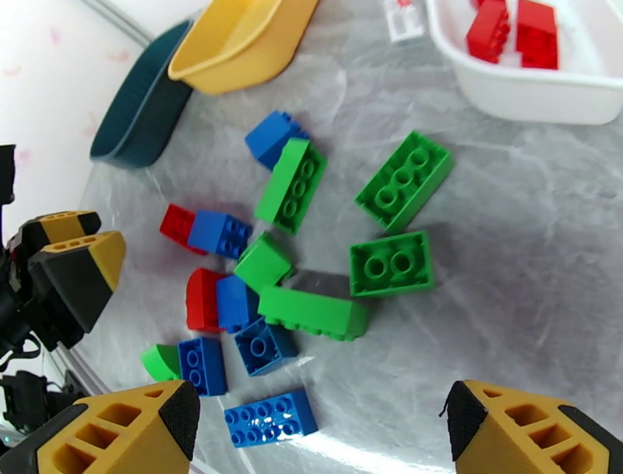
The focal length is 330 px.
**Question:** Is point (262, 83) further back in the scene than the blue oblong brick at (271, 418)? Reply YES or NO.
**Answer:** YES

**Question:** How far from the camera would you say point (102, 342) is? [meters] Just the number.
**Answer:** 0.350

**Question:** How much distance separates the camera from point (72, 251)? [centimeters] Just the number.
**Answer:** 15.2

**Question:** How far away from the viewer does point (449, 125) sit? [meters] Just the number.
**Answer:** 0.214

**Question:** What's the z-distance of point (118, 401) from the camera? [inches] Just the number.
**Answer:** 2.7

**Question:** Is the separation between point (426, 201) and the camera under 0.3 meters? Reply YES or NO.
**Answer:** YES

